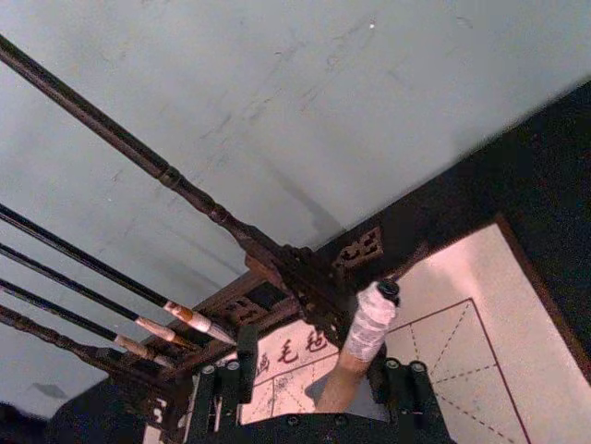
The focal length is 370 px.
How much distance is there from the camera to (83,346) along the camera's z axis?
373 mm

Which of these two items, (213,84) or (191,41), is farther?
(213,84)

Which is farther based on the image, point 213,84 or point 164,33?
point 213,84

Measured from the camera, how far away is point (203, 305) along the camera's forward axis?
32.0 cm

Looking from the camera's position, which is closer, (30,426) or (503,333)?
(503,333)

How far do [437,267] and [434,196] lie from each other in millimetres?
85

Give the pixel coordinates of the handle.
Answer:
[355,355]

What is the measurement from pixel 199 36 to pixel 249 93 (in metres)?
0.059

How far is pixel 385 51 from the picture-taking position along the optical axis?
292 millimetres

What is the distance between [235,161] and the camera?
365 mm

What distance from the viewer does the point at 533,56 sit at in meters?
0.292

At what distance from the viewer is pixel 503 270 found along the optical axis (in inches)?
9.92

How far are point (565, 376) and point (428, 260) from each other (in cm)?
12.6

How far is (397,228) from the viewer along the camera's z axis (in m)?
0.359

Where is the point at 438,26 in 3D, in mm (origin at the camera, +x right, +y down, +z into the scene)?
(112, -152, 279)

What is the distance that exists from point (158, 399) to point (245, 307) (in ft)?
0.628

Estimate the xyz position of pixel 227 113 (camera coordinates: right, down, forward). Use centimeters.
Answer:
(-6.0, -9.9, 33.1)

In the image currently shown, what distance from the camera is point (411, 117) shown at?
1.078 feet
